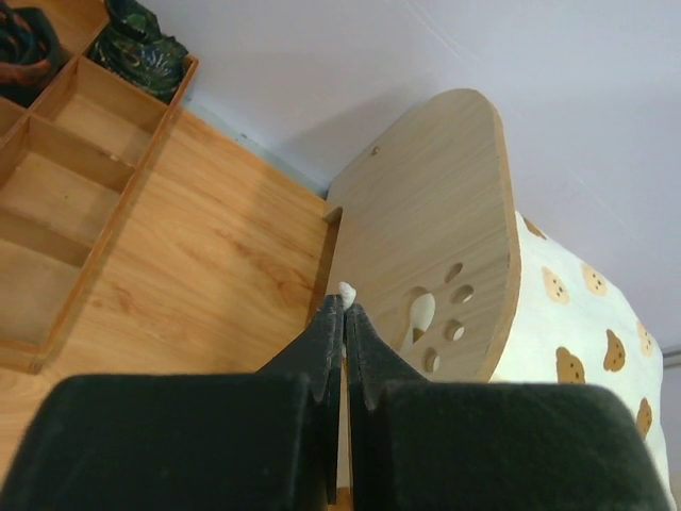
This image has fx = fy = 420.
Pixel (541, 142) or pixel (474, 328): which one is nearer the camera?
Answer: pixel (474, 328)
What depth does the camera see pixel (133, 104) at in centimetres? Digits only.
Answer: 39.9
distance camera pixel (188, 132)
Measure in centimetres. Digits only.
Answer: 46.7
